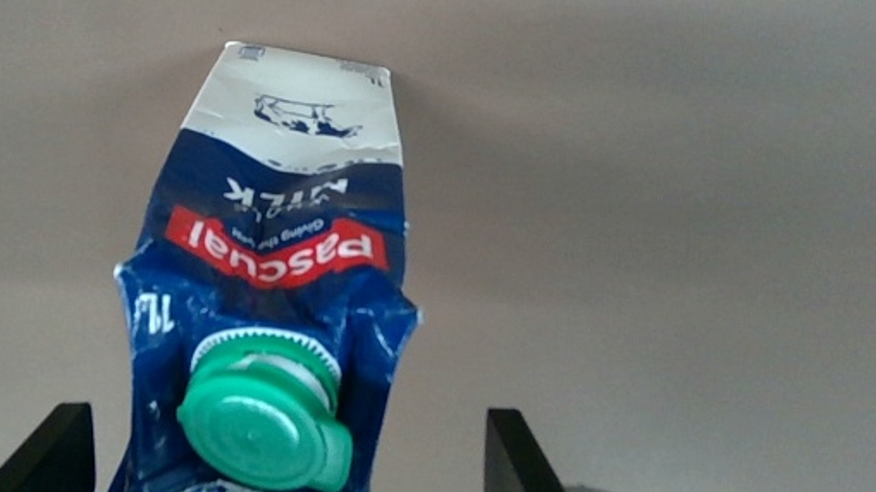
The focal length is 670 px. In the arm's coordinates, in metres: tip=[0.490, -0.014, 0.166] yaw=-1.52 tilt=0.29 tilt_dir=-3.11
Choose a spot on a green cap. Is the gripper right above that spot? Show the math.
Green cap: pixel (257, 412)
Where the gripper would land: (295, 423)
Error right in the image: about -0.004 m
Error up in the image: about 0.030 m
Image right, in the arm's axes = (cos(yaw), sin(yaw)) = (cos(-1.52), sin(-1.52)) = (0.051, -0.999)
Image up, in the arm's axes = (-sin(yaw), cos(yaw)) = (0.999, 0.051)
Move = error right * image right + error up * image up = -0.004 * (0.051, -0.999) + 0.030 * (0.999, 0.051) = (0.030, 0.006) m
Target = tip + move = (0.490, -0.014) + (0.030, 0.006) = (0.520, -0.008) m
Length of the move = sqrt(0.030^2 + 0.006^2) = 0.031 m
Lined up (within 0.02 m)? 0.031 >= 0.02, so no
